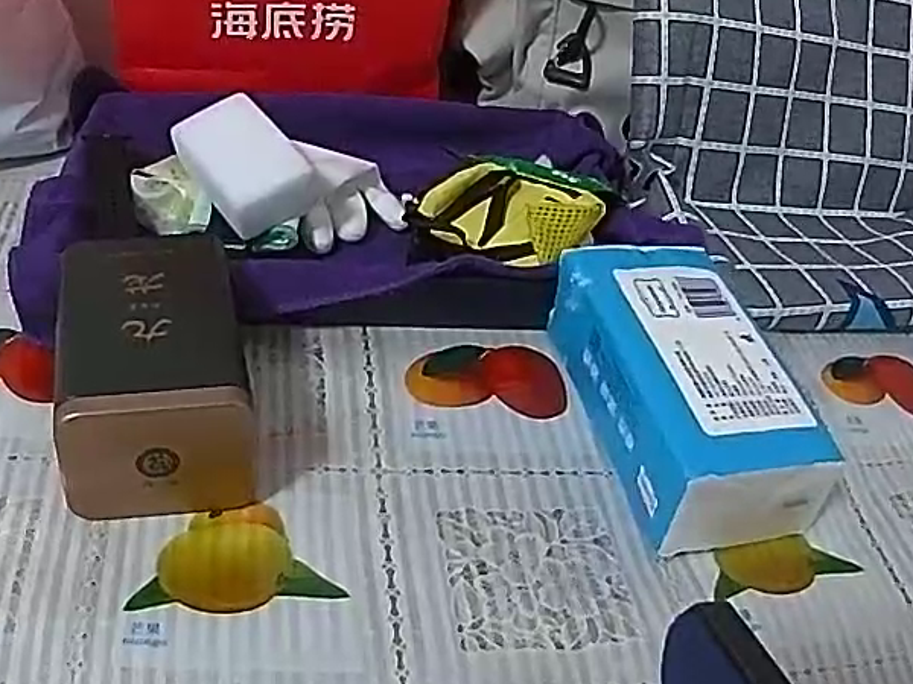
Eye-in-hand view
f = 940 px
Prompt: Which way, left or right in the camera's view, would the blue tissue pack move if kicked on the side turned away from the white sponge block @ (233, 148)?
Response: left

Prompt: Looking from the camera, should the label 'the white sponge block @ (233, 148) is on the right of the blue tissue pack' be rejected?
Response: yes

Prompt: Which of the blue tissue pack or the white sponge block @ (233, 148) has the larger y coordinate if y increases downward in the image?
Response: the blue tissue pack

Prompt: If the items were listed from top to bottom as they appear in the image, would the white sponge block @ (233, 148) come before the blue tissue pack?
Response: yes

